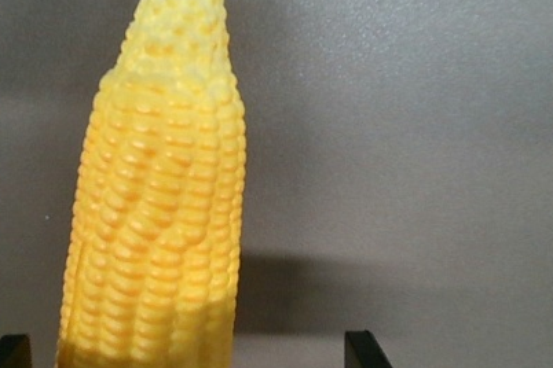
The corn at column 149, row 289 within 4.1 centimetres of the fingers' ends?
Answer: no
